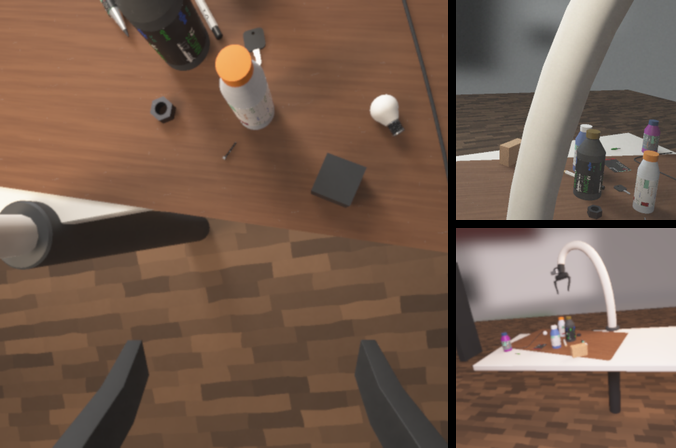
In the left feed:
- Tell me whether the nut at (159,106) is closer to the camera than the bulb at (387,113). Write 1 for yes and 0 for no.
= 0
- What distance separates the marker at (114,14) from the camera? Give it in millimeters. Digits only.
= 422
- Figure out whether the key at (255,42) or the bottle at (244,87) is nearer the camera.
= bottle
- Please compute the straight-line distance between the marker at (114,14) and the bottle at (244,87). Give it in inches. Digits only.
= 9.5
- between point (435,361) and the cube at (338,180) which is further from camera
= point (435,361)
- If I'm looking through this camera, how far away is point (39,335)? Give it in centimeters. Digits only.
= 126.8
